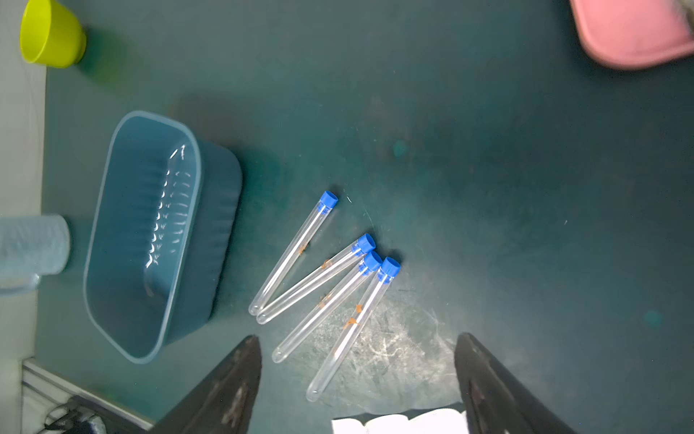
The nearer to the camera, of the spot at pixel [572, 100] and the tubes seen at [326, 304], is the spot at pixel [572, 100].
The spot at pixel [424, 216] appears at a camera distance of 21.9 centimetres.
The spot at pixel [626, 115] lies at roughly 17.1 centimetres from the camera.
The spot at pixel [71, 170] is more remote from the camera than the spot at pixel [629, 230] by 30.3 centimetres.
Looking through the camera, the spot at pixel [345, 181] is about 25.0 centimetres away.
